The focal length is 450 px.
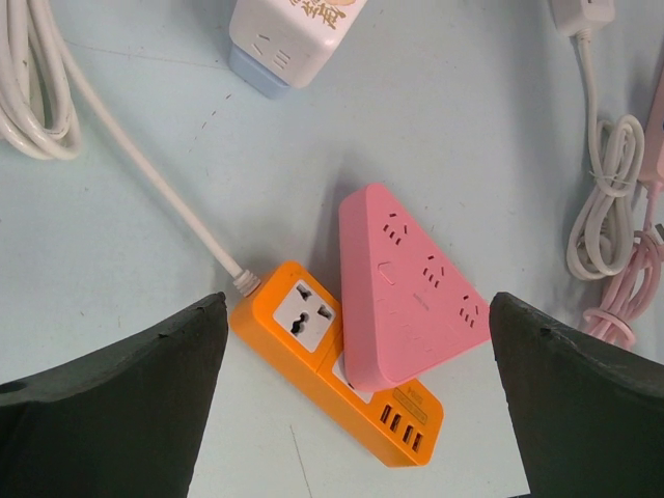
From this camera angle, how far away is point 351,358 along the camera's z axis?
10.59 inches

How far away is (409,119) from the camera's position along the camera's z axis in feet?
1.162

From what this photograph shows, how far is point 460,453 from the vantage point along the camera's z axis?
1.140ft

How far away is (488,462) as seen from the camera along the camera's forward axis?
0.357 metres

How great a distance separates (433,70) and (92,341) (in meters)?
0.317

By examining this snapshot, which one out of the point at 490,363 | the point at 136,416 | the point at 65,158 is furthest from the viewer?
the point at 490,363

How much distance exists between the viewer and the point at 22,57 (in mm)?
227

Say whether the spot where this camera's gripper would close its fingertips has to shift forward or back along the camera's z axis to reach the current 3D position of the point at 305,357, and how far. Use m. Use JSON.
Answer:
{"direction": "forward", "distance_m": 0.113}

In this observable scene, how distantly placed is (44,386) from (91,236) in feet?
0.689

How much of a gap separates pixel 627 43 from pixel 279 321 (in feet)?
1.620

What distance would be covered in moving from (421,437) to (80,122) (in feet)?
0.943

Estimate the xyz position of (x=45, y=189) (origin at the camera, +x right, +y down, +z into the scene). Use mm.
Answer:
(-160, -34, 260)

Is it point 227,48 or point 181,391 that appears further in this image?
point 227,48

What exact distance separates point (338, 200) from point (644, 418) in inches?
10.68

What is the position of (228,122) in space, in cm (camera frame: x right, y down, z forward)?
(-6.8, -8.4, 30.1)

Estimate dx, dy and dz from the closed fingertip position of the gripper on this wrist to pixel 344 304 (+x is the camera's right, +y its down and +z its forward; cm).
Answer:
(0.0, 1.6, 13.4)

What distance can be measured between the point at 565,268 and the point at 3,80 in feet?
1.410

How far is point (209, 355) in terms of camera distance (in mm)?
134

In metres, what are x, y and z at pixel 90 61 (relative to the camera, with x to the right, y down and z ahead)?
(-0.143, -0.112, 0.274)

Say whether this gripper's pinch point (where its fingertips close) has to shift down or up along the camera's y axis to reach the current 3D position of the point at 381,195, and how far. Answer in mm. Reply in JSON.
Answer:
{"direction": "up", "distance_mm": 55}

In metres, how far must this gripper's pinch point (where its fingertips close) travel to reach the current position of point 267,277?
0.135

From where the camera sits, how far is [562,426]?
0.093m

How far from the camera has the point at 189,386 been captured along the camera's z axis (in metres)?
0.119

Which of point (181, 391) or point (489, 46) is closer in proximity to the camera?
point (181, 391)

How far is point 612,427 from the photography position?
7.4 cm

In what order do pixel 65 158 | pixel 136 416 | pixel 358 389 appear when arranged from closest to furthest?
pixel 136 416
pixel 65 158
pixel 358 389
